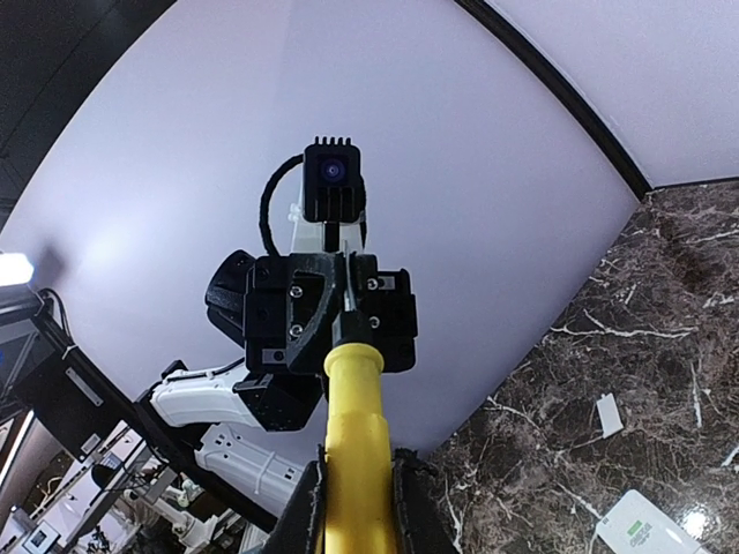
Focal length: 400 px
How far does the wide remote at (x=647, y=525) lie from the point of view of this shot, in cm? 23.1 cm
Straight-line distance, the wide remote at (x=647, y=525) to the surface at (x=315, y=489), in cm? 34.6 cm
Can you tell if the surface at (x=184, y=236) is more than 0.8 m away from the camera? no
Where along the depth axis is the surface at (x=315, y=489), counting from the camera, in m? 0.075 m
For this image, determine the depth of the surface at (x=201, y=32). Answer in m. 0.596 m
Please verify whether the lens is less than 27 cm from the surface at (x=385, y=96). no
